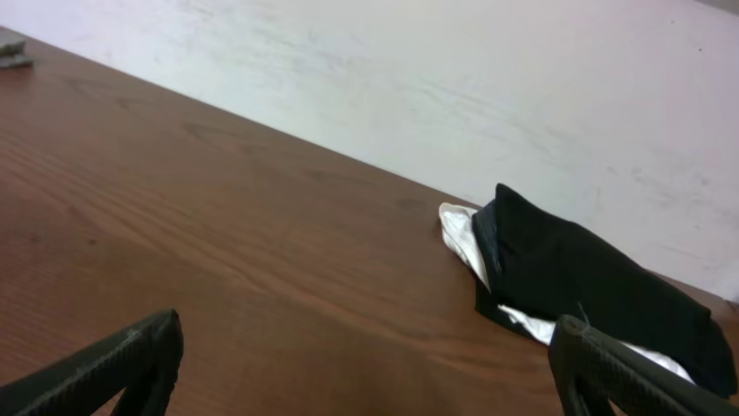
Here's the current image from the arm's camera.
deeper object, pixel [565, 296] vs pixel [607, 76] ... Pixel [607, 76].
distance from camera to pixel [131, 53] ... 61.9 cm.
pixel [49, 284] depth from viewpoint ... 26.9 cm.
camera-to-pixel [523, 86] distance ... 51.7 cm.
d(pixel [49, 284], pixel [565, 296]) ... 44.0 cm.
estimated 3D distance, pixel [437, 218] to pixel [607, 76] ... 29.3 cm.
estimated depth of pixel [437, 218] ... 53.4 cm.
